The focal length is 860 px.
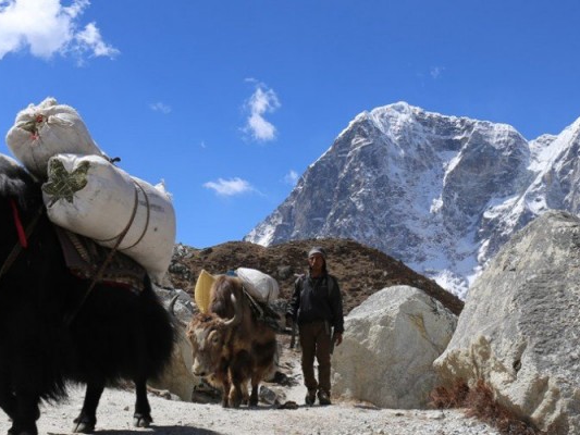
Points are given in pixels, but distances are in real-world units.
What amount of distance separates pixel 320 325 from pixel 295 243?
24.2 m

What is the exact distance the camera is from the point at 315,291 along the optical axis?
8528 mm

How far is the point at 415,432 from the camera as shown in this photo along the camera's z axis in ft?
18.1

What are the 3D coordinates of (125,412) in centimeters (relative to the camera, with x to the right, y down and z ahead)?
(-126, 150, 654)

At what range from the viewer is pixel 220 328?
869cm

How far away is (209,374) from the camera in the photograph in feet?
28.5

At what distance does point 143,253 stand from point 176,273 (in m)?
19.4

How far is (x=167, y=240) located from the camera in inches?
217

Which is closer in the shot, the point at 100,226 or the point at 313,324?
the point at 100,226

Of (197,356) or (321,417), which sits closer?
(321,417)

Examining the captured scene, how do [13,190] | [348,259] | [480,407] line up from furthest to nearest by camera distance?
1. [348,259]
2. [480,407]
3. [13,190]

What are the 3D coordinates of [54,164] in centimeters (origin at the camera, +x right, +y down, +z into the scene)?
(-132, -30, 478)

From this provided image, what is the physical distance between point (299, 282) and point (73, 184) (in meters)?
4.33

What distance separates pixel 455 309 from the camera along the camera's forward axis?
26.6 meters

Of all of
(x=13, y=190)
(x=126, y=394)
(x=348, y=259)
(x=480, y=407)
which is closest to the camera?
(x=13, y=190)

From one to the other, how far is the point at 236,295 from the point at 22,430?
15.5 feet

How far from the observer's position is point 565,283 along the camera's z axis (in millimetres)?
5379

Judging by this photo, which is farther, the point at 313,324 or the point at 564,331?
the point at 313,324

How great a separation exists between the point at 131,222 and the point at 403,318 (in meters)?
5.44

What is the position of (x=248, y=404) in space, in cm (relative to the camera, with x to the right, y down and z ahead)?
(-43, 193, 887)

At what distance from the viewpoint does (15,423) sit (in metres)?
4.30

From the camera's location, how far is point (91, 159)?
16.1ft

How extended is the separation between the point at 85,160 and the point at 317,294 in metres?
4.08
